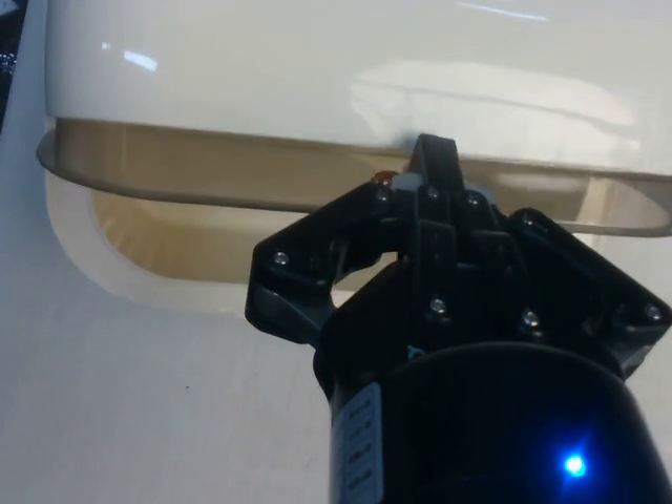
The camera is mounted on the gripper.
Input: From the camera's point of view, is pixel column 51, row 65 or pixel column 90, row 431 farther away?
Output: Pixel column 90, row 431
Input: depth from camera for pixel column 54, row 240
Output: 52 cm
Input: How far into the scene is pixel column 545, row 70, counting from the camera?
Output: 26 cm
Input: ok so pixel column 350, row 89 and pixel column 228, row 360, which one is further away from the camera in this shot
Output: Pixel column 228, row 360
Input: Say the depth of pixel column 450, row 50.
Output: 25 cm
Input: Say how far pixel column 545, row 70 is from pixel column 350, row 89.
Output: 8 cm
